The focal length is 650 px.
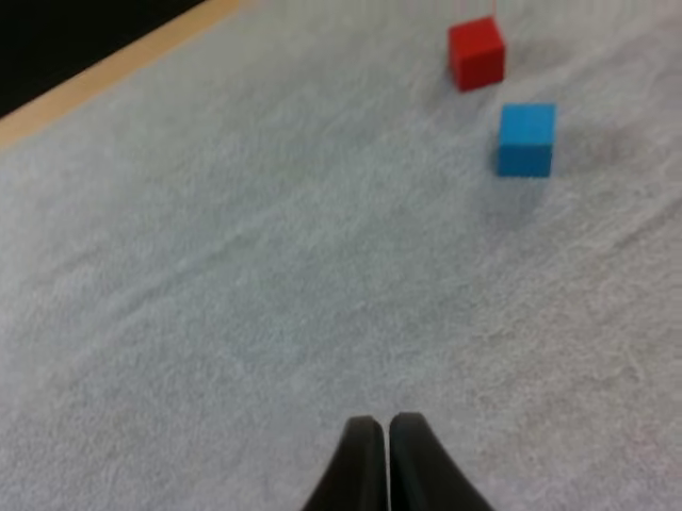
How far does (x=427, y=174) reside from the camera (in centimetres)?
53.3

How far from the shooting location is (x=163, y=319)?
1.681 ft

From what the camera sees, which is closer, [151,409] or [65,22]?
[151,409]

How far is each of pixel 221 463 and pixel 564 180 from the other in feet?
1.082

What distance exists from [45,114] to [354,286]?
0.389 m

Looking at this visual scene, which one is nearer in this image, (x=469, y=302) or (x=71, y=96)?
(x=469, y=302)

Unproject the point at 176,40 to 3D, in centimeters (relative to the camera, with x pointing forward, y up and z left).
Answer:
(67.3, 23.3, 18.3)

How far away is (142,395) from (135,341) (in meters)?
0.046

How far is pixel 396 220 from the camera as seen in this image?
0.517 metres

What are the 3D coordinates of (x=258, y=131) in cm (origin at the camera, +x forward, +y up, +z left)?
(59.2, 12.4, 8.7)

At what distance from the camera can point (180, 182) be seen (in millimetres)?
579

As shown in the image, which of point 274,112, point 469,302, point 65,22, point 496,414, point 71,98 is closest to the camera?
point 496,414

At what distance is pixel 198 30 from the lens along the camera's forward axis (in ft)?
2.211

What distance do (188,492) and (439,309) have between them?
21.5 centimetres

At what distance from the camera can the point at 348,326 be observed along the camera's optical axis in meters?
0.479

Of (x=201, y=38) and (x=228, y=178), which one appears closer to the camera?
(x=228, y=178)

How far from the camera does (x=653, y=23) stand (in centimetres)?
56.5

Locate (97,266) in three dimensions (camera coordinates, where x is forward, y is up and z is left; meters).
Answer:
(0.550, 0.000, 0.216)

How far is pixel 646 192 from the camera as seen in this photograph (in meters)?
0.488

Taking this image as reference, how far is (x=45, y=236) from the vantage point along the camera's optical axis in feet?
1.896

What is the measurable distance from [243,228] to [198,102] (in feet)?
0.524

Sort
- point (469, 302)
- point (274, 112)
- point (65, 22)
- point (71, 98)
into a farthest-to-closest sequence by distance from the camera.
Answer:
point (65, 22) → point (71, 98) → point (274, 112) → point (469, 302)

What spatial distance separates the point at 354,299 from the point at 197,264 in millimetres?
138
